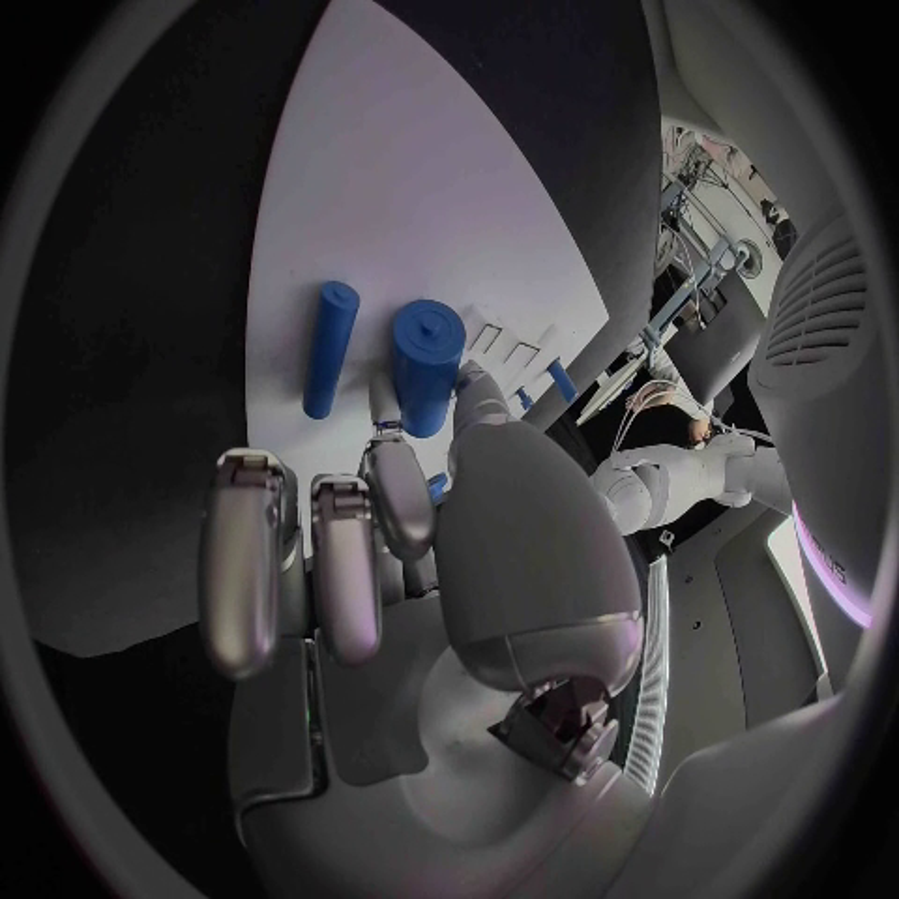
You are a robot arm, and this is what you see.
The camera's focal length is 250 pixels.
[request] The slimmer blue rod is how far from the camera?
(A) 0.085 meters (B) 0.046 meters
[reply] A
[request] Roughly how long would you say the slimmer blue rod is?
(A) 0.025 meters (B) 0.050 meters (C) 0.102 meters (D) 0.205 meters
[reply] B
